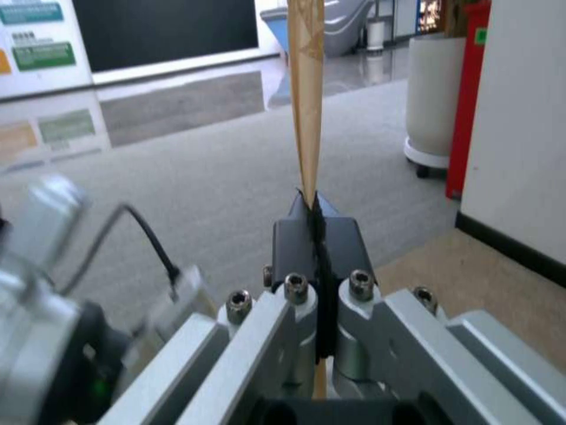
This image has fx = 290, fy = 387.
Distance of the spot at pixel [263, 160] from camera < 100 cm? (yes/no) no
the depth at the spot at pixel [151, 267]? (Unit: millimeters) 1058
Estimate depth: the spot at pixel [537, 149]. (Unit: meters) 0.777
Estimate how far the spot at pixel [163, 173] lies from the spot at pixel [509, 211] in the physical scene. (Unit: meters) 1.686
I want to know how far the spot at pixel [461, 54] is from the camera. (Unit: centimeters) 111.0
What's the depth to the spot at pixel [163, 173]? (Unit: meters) 1.723
